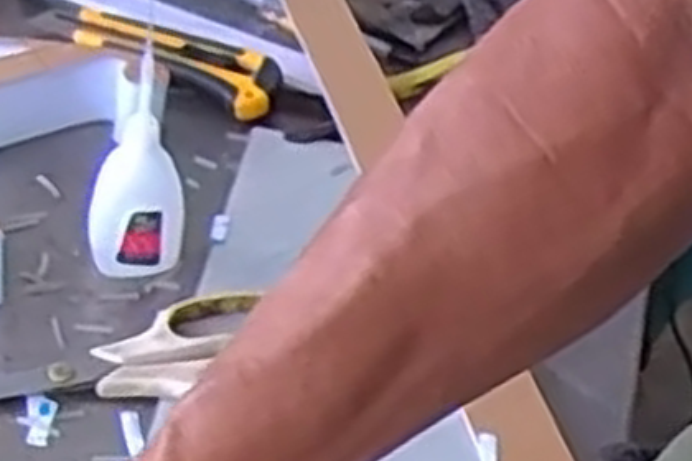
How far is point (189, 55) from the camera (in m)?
0.74
